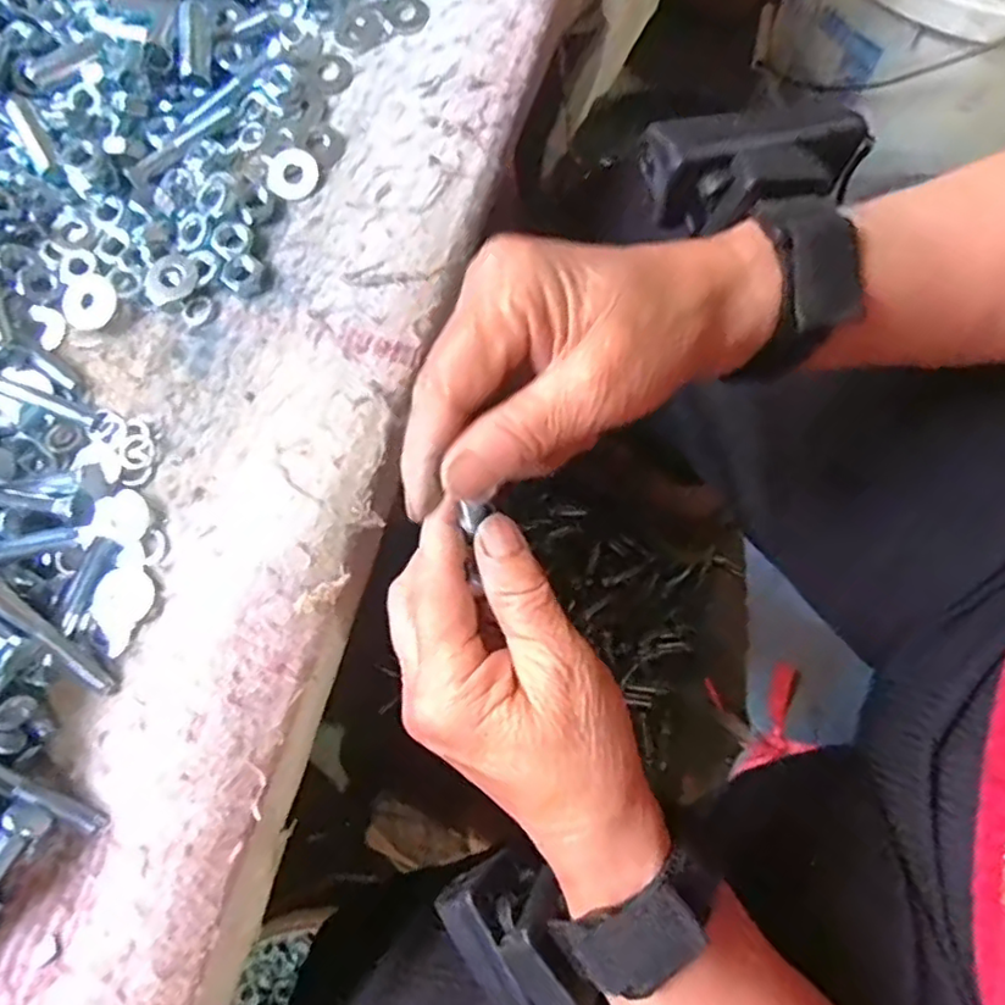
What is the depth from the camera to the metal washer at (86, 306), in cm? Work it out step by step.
Opposite edges: (89, 273), (89, 332)
True size across the view ≈ 2.5 cm
Apparent size = 332 − 273 = 59 px
Focal length ≈ 700 px
Distance = focal length × true size / apparent size = 700 × 2.5 / 59 = 29.7 cm
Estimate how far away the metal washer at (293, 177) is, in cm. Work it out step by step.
Opposite edges: (266, 175), (320, 175)
True size across the view ≈ 2.4 cm
Apparent size = 320 − 266 = 54 px
Distance = focal length × true size / apparent size = 700 × 2.4 / 54 = 31.1 cm
